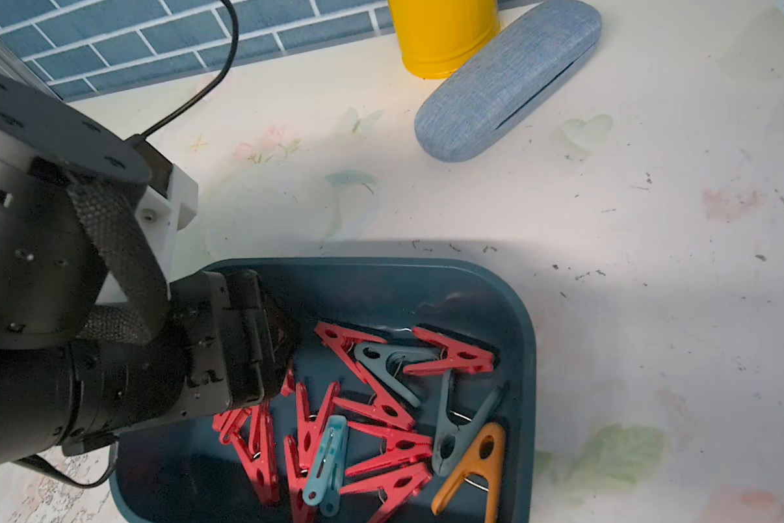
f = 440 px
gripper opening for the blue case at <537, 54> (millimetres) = 61
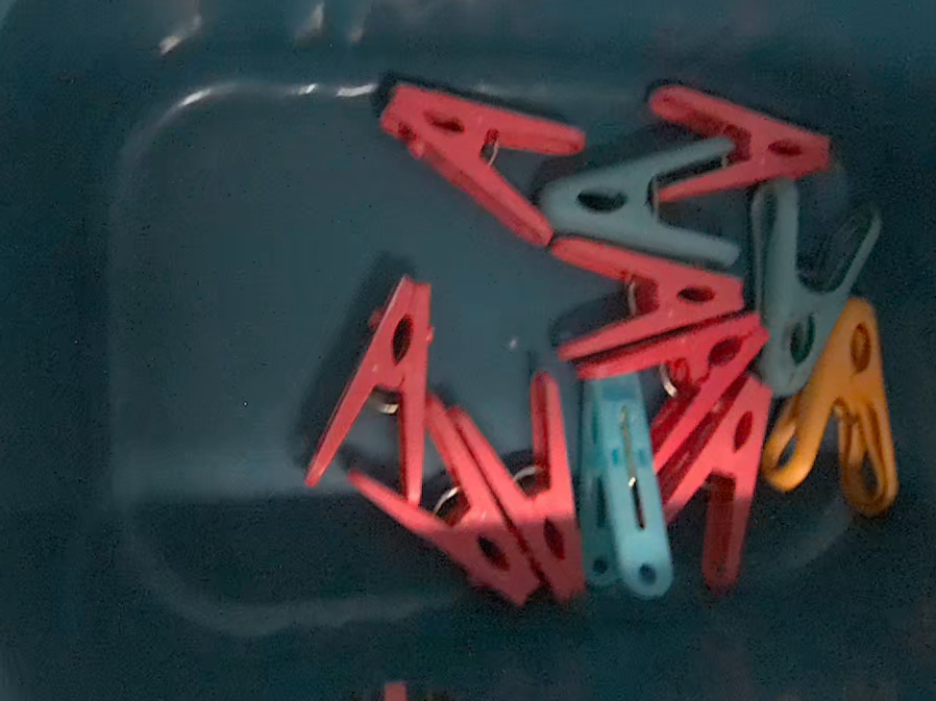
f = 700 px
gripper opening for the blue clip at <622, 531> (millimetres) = 22
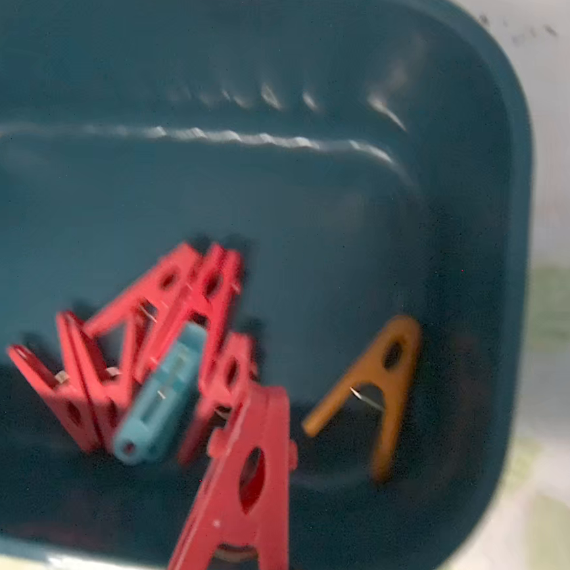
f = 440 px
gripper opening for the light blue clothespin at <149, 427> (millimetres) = 19
